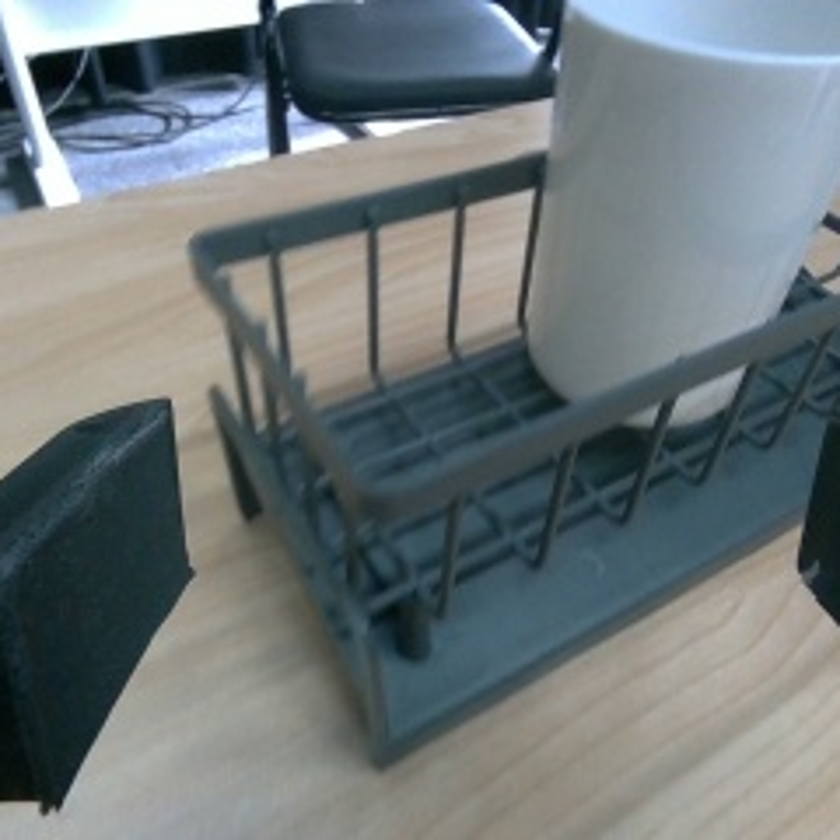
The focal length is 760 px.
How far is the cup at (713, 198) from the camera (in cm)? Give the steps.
Physical size ~ 6.2 cm
Opposite edges: (548, 179), (822, 212)
Size in pixels = sqrt((822 - 548)**2 + (212 - 179)**2) = 276 px
Distance from the camera = focal length * physical size / size in pixels = 760 * 6.2 / 276 = 17.1 cm
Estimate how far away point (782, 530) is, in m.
0.242
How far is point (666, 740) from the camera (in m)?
0.199
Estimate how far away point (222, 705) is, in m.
0.202
